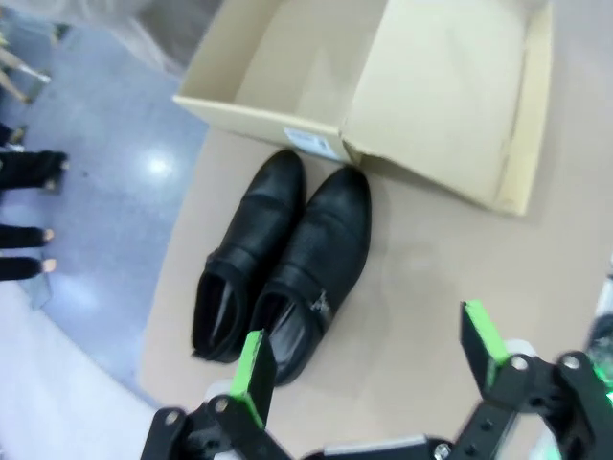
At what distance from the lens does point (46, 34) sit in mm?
2275

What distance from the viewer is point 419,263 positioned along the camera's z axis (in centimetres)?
40.2

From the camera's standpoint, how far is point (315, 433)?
42.7 cm

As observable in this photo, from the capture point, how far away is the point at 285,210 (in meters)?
0.40

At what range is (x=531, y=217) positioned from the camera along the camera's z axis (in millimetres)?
364

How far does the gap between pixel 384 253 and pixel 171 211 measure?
142.4 cm

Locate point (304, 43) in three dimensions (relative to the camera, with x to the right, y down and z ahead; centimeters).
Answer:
(-0.6, -28.3, 46.0)

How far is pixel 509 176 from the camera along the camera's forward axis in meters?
0.37

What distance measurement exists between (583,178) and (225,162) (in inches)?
19.48

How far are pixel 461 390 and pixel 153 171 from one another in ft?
5.61

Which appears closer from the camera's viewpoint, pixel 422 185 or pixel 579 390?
pixel 579 390

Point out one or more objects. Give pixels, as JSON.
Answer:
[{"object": "small white label", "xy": [308, 141]}]

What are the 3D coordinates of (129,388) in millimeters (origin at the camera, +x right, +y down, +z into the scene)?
(-1019, 876, 1675)

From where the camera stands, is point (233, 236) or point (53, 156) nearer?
point (233, 236)

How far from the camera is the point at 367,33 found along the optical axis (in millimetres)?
436

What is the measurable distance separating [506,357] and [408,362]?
33.2 centimetres

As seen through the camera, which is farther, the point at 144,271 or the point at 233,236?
the point at 144,271

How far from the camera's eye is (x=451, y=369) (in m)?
0.38
